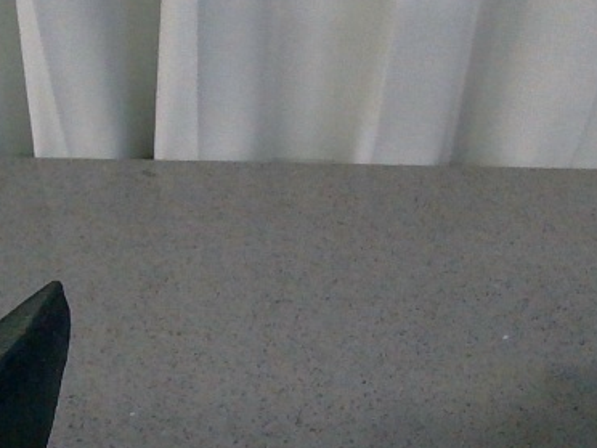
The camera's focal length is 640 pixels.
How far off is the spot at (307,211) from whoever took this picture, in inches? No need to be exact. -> The depth is 23 in.
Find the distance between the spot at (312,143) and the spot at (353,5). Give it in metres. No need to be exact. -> They're about 0.15 m apart.
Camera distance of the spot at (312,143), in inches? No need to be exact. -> It's about 27 in away.
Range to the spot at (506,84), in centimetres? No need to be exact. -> The depth is 63 cm.
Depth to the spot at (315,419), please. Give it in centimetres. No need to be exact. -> The spot at (315,419) sits about 40 cm away.
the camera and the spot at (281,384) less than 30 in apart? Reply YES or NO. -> YES.
